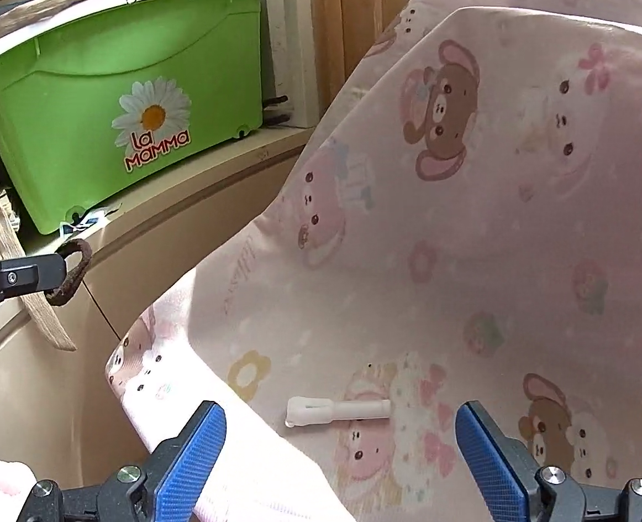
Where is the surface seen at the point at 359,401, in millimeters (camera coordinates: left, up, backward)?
(-19, -71, -161)

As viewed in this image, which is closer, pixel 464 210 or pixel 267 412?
pixel 267 412

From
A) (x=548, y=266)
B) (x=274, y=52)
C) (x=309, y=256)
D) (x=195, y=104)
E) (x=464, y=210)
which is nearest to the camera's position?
(x=548, y=266)

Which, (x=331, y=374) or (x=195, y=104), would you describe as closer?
(x=331, y=374)

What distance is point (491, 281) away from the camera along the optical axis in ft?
0.649

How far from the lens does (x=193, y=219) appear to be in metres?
0.442

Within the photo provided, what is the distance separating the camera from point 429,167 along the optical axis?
211 millimetres

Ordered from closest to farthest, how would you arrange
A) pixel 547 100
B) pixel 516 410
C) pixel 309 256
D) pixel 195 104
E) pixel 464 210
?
pixel 547 100, pixel 516 410, pixel 464 210, pixel 309 256, pixel 195 104

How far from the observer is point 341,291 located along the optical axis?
226 mm

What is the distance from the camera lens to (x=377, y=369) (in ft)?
0.601

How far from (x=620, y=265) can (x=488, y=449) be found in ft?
0.488

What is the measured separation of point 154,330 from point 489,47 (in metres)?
0.282

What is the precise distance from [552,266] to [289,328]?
0.170m

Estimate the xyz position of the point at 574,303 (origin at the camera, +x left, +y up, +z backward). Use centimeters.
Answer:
(-15.3, -2.0, -16.3)

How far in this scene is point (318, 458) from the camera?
0.143 meters

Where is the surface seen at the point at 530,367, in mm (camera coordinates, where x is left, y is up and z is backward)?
(-127, -60, -169)

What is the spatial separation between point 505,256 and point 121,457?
2.069 ft

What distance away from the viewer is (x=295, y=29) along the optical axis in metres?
0.437

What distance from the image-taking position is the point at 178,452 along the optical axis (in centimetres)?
7.5

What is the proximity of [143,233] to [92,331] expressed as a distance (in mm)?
145

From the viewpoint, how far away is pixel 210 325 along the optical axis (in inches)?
8.47

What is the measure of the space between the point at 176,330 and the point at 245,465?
0.105m

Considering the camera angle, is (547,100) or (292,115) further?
(292,115)
